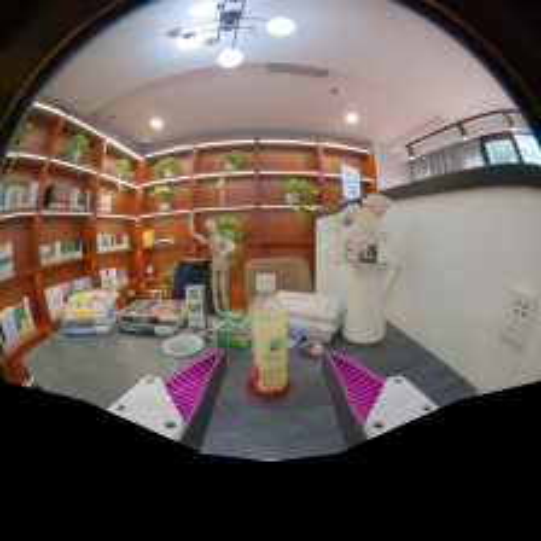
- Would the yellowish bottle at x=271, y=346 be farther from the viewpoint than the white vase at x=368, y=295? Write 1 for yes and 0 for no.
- 0
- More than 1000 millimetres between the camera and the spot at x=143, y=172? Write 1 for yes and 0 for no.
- 1
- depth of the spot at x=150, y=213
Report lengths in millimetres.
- ~2355 millimetres
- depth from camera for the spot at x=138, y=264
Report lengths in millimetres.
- ~2449 millimetres
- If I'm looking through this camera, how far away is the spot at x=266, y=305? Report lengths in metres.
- ~0.291 metres
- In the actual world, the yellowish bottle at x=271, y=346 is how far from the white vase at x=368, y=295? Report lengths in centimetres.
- ~30.2 centimetres
